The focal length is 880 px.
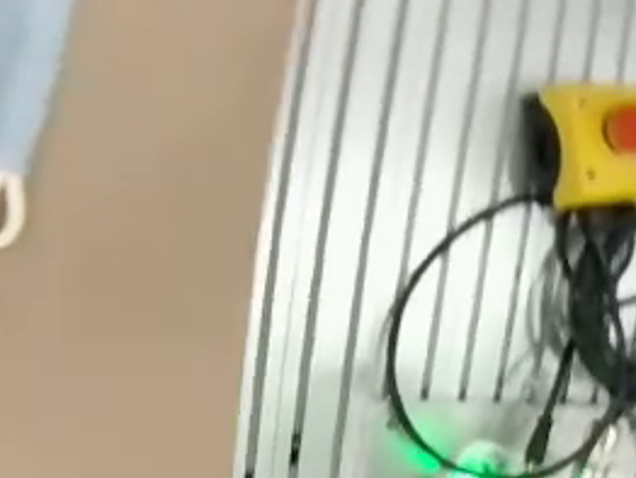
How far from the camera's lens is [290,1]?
386 mm

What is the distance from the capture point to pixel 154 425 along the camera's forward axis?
0.383 meters

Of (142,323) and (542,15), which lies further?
(542,15)

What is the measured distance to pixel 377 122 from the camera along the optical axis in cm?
55.7

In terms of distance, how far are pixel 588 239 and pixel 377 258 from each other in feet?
0.482

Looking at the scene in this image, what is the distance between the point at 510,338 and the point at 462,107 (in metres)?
0.165

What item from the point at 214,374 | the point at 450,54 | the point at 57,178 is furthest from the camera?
the point at 450,54

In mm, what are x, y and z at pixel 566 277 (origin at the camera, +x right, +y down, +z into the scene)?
(179, 26, 619)

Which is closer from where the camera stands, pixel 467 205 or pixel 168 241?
pixel 168 241

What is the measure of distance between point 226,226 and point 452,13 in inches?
10.34

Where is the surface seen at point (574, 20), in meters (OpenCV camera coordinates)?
(0.177, -0.160, 0.600)

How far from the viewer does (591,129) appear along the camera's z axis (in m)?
0.541

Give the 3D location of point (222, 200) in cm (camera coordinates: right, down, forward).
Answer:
(-4.2, -1.7, 38.4)

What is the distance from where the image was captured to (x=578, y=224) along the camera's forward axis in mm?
589

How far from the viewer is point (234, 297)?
391 millimetres

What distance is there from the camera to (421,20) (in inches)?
22.04

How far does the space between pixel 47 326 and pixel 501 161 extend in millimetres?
342

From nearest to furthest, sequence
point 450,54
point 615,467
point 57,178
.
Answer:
point 57,178, point 450,54, point 615,467

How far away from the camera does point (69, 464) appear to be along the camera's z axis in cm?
37.0

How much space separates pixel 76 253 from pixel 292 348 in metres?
0.216

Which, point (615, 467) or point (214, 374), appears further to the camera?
point (615, 467)

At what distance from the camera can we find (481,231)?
1.930ft

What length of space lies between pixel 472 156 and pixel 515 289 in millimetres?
99
